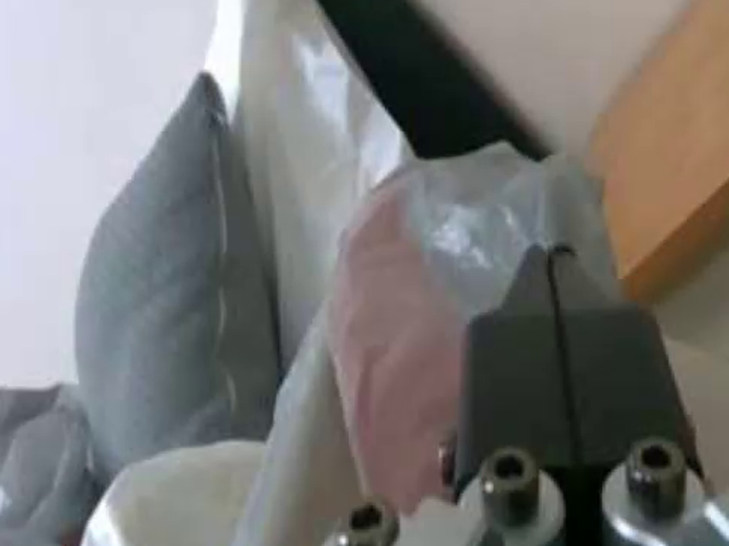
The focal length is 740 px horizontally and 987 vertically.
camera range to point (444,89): 33 in
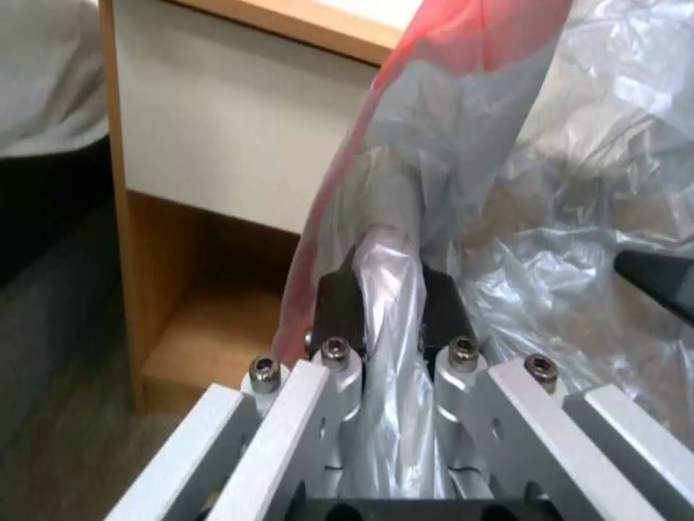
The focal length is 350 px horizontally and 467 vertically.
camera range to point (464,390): 4 in
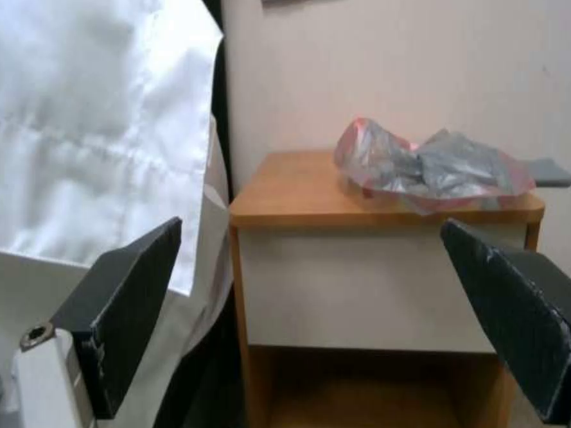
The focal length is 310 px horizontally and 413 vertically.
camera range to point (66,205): 6 in
